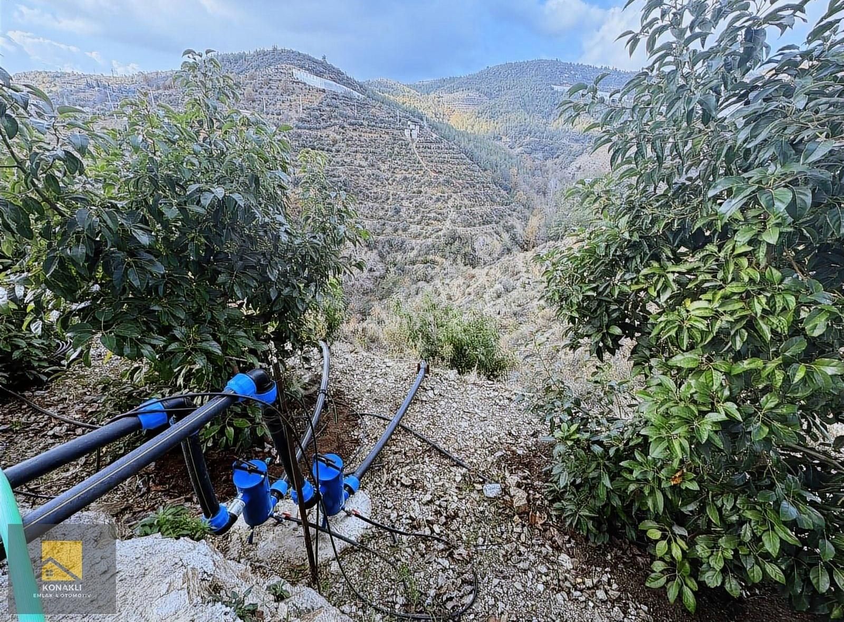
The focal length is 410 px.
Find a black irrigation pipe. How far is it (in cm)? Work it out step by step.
Position in the image: (132, 462)
Opposite edges: (25, 531), (268, 376)
Apparent size = √((268 − 25)² + (531 − 376)²) = 288 px
Actual size ≈ 80.6 cm
Depth = focal length × actual size / apparent size = 410 × 80.6 / 288 = 114.7 cm
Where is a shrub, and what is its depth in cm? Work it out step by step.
Position in the image: (452, 337)
Opposite edges: (395, 312), (512, 362)
Apparent size = √((512 − 395)² + (362 − 312)²) = 127 px
Actual size ≈ 150.2 cm
Depth = focal length × actual size / apparent size = 410 × 150.2 / 127 = 484.9 cm
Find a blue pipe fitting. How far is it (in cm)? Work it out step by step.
Position in the image: (253, 491)
Opposite edges: (247, 462), (258, 524)
Apparent size = √((258 − 247)² + (524 − 462)²) = 63 px
Actual size ≈ 28.6 cm
Depth = focal length × actual size / apparent size = 410 × 28.6 / 63 = 186.1 cm
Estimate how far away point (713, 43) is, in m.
1.676
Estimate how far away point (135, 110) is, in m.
2.127
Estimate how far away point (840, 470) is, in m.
1.790
